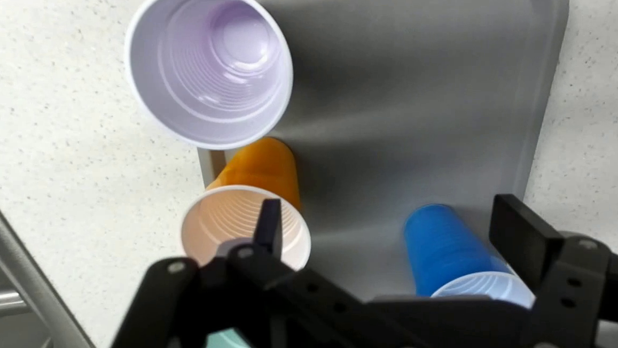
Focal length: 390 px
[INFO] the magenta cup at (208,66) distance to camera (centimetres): 30.7
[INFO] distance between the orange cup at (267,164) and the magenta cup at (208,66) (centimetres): 9.0
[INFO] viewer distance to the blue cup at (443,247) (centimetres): 32.8
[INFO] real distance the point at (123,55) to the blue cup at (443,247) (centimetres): 31.6
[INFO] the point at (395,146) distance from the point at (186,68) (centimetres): 19.7
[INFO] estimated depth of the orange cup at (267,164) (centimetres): 30.4
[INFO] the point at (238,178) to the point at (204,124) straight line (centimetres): 4.7
